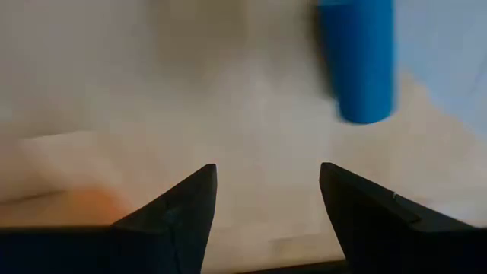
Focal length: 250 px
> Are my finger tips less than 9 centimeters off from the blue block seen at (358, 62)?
yes
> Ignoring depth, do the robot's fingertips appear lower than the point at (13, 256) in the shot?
no
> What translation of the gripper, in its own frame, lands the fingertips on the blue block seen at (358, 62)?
4.0 centimeters to the right, then 4.9 centimeters up, then 1.7 centimeters forward
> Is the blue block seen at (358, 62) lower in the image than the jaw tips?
no
